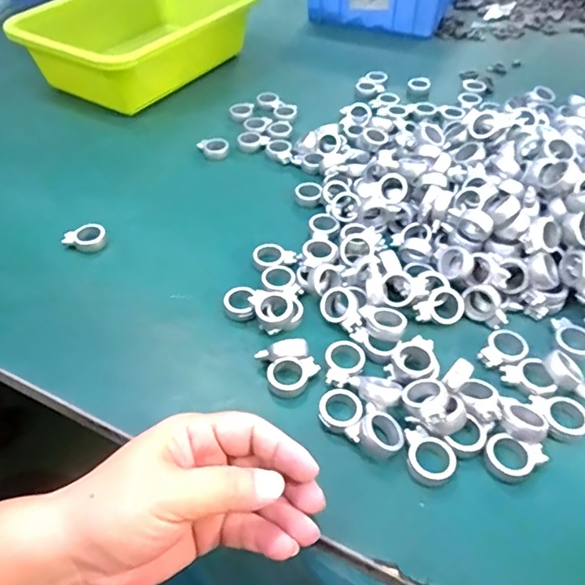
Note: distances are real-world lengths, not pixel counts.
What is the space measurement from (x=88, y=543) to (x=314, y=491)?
4.20 inches

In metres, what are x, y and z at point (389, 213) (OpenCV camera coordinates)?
(0.081, -0.066, 0.438)

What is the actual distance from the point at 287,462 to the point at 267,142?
1.198 feet

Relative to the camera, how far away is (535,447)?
0.308 meters

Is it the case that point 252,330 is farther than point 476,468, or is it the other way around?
point 252,330

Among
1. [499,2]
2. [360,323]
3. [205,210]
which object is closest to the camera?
[360,323]

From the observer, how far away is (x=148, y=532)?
227mm

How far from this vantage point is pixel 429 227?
1.385 ft

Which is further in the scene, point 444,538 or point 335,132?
point 335,132

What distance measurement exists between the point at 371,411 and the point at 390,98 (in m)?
0.420

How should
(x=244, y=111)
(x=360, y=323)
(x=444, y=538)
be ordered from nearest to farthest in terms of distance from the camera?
(x=444, y=538) → (x=360, y=323) → (x=244, y=111)

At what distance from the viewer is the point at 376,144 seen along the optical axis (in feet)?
1.681

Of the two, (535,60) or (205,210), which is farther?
(535,60)

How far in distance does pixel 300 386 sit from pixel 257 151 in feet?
0.950

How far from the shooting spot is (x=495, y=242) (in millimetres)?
394

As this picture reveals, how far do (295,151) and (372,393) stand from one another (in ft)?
0.948

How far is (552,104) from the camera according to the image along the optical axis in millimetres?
592

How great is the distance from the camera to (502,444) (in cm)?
31.0

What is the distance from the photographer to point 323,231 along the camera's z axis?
0.437 meters

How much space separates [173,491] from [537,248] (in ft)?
0.960

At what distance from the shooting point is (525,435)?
1.011 feet

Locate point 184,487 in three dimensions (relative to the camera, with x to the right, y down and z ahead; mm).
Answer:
(-49, 87, 236)

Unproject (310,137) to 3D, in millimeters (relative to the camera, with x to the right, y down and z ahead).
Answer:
(18, -154, 522)
